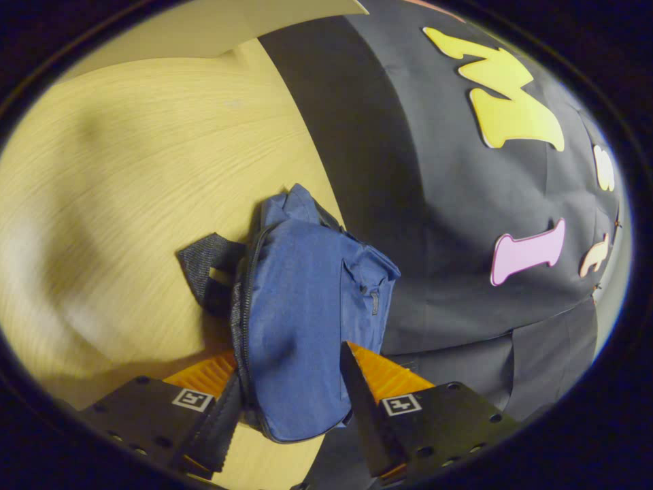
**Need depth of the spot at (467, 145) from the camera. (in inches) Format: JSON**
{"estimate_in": 13.9}

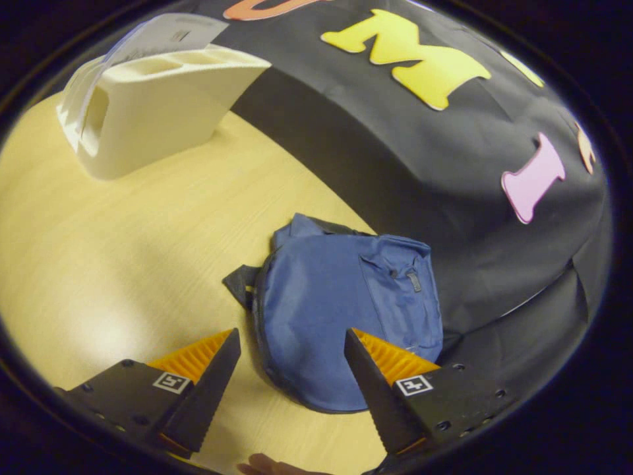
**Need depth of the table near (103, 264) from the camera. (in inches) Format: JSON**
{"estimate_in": 5.1}

